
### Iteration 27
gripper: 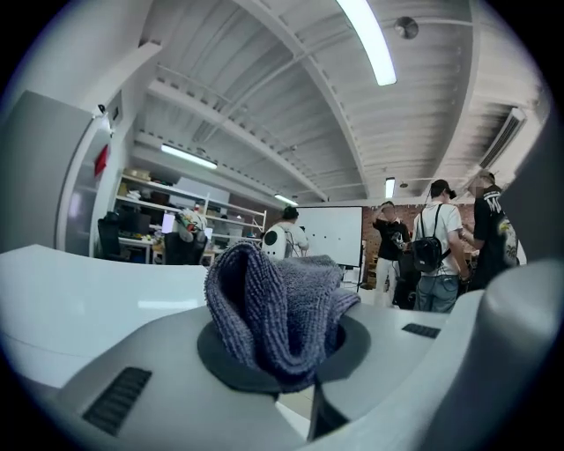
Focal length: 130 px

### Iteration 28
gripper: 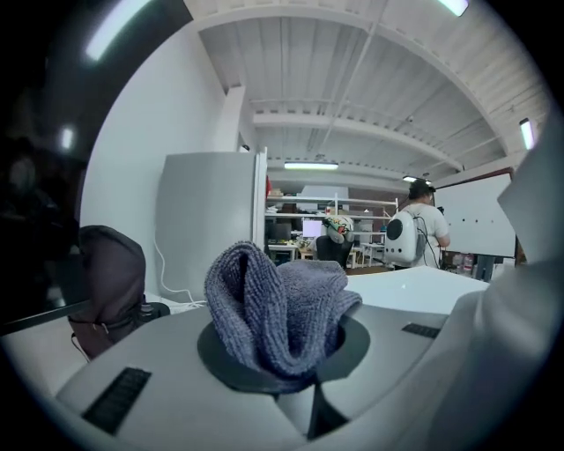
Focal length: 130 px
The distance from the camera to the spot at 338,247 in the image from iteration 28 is 1.54 meters.
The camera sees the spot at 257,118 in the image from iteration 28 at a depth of 1.77 meters.
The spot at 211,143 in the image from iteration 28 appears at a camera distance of 1.11 meters.
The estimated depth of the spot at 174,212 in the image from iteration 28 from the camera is 0.54 meters.
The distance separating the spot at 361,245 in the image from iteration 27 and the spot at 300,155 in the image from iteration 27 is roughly 2.21 meters.
